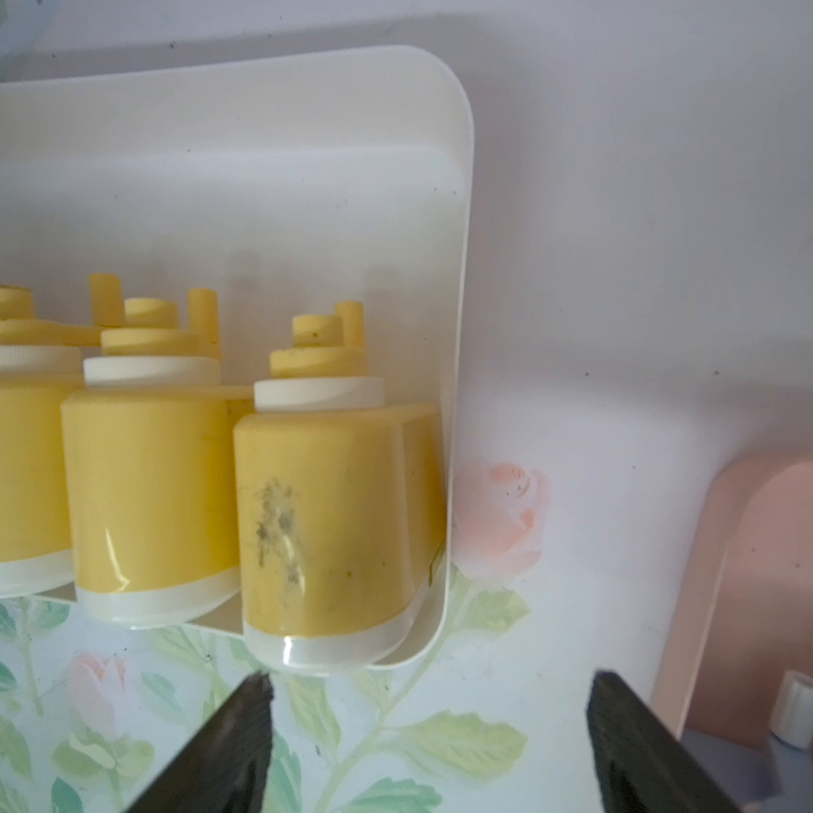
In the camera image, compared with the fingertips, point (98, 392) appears higher.
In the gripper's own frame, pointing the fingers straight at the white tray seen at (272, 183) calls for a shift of 67 mm left and 84 mm up.
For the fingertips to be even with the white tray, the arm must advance 152 mm.
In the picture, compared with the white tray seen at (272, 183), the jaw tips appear lower.
